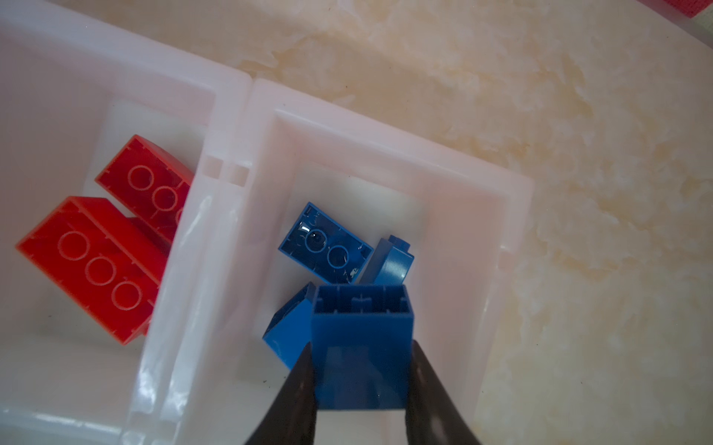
(1) A robot computes the horizontal offset from the small blue brick near (288,334) to the long red plastic brick near (85,246) in image pixels, with x increasing rightward. Is that offset positive or negative?
Solution: negative
(2) If the long red plastic brick near (85,246) slides right in the image, does the sideways gap between it and the small blue brick near (288,334) get smaller?
Solution: yes
(3) Rebuilding this photo as paper cutout layers, should the blue square plastic brick near (362,317) be placed behind the long red plastic brick near (85,246)?
Solution: no
